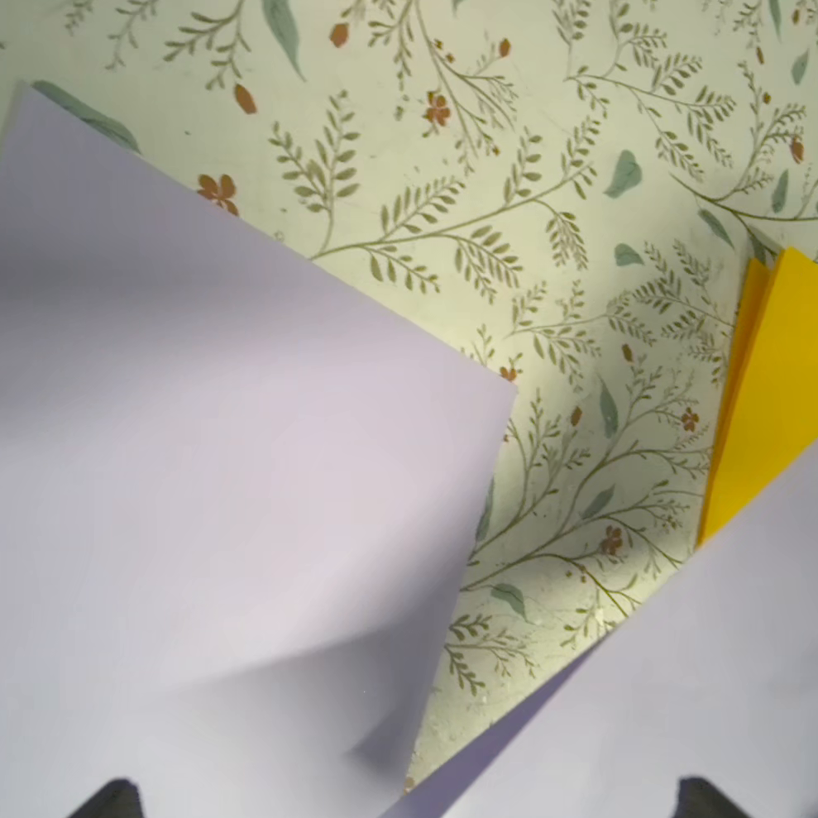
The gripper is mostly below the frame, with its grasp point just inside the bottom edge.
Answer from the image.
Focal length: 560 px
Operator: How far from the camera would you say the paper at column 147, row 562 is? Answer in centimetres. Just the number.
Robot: 19.4
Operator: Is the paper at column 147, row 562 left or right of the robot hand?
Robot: left
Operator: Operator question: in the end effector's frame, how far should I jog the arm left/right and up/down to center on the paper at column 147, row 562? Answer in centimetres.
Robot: 8.9 to the left, 2.1 down
